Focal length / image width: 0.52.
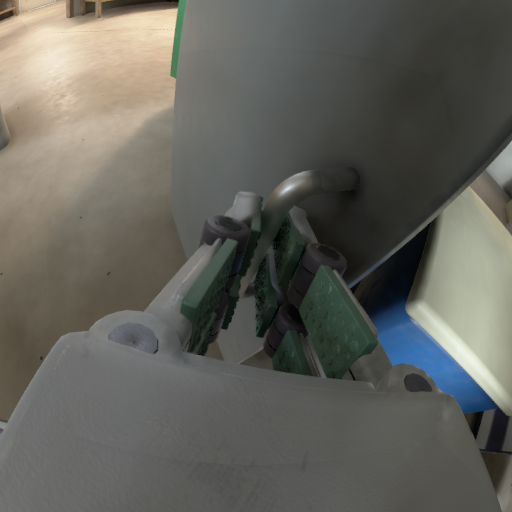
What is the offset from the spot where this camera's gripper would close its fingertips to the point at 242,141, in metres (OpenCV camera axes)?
(-0.011, -0.089, 0.064)

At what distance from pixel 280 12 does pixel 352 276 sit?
0.508 feet

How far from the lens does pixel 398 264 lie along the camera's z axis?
49.5cm

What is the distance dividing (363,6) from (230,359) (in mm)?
457

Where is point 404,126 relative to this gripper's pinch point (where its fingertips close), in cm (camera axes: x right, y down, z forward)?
(5.2, -4.7, -5.3)

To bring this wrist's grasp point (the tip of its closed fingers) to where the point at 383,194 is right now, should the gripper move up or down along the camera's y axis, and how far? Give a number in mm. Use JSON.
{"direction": "up", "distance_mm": 25}

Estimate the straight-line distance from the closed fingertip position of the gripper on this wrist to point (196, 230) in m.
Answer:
0.295

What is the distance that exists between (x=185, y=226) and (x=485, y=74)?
1.591ft

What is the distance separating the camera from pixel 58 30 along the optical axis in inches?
54.01

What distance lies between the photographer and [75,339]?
3.1 centimetres

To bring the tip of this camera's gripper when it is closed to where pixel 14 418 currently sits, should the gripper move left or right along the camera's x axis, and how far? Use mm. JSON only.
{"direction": "left", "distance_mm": 30}

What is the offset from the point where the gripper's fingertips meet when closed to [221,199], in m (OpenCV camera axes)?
(-0.036, -0.058, 0.138)

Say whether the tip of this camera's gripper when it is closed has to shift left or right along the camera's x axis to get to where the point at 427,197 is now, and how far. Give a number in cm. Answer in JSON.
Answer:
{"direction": "right", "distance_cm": 5.8}

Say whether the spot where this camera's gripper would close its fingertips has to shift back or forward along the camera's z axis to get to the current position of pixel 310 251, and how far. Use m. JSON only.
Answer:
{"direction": "back", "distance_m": 0.041}

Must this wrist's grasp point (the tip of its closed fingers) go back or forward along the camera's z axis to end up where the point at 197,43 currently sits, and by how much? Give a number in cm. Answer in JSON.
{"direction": "forward", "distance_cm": 9.7}

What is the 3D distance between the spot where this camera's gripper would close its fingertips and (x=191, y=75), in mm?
273

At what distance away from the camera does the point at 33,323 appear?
428 mm

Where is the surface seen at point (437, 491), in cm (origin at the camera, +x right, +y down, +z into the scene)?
(2.7, 3.6, 2.2)

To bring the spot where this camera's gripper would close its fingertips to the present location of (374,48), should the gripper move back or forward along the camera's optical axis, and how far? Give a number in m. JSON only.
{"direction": "back", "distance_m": 0.056}

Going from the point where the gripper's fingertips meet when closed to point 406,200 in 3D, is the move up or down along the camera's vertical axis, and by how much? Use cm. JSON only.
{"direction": "up", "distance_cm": 2.1}
